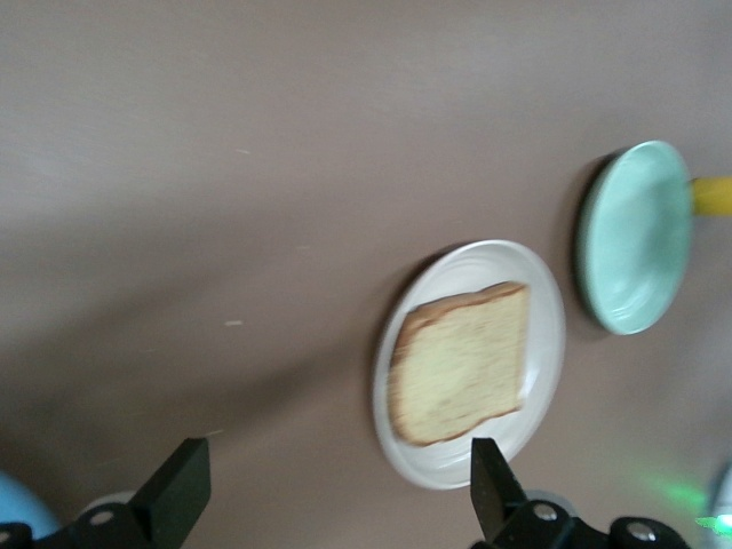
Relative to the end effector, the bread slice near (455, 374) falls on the right.
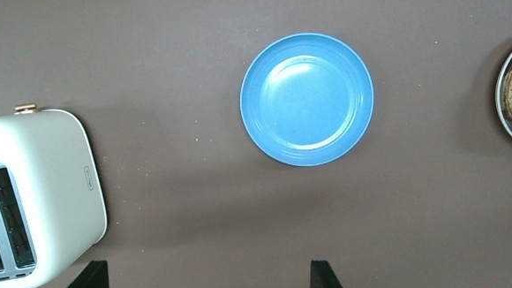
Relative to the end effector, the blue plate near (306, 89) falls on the right.
